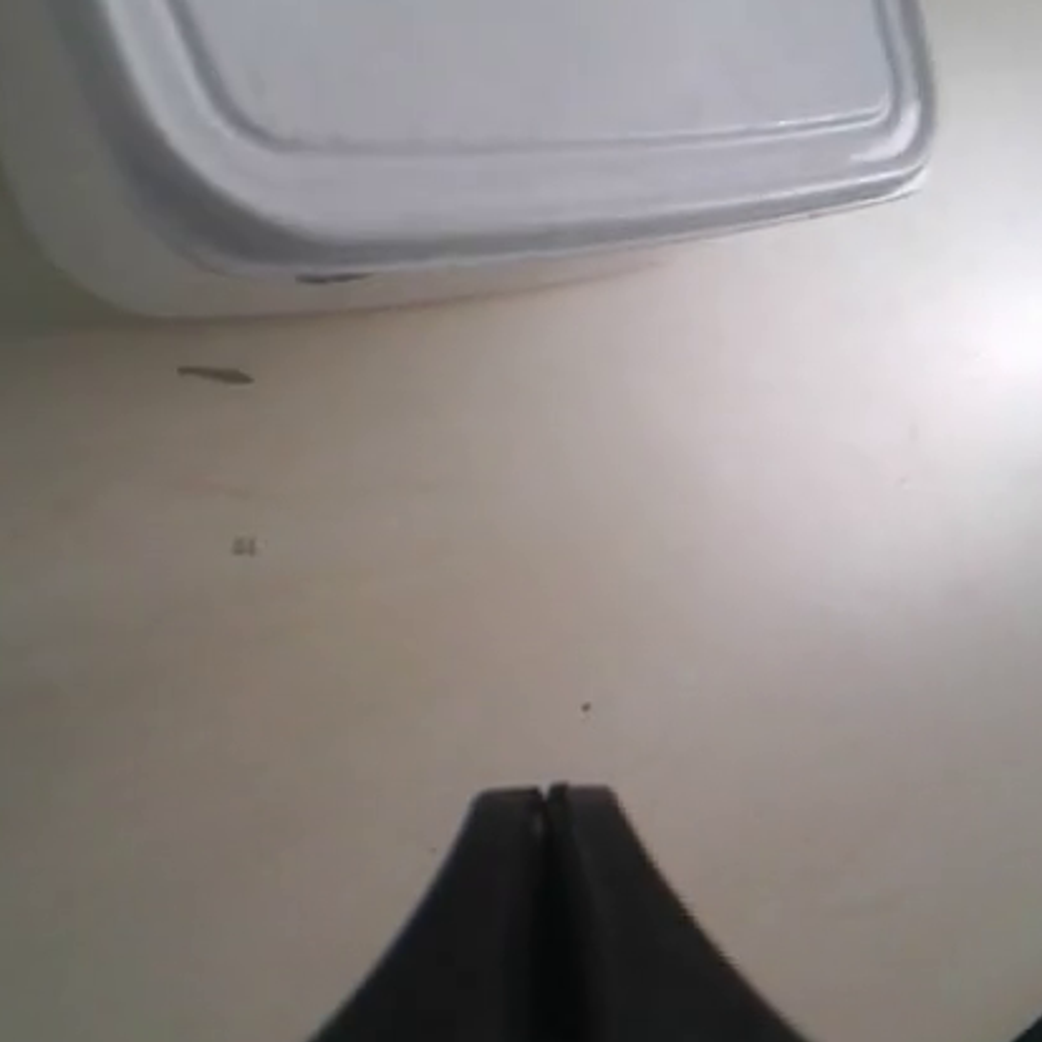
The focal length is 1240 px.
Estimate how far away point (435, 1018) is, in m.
0.08
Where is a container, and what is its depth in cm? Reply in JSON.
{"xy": [488, 127], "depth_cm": 19.4}
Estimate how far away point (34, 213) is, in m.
0.21
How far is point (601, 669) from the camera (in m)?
0.27
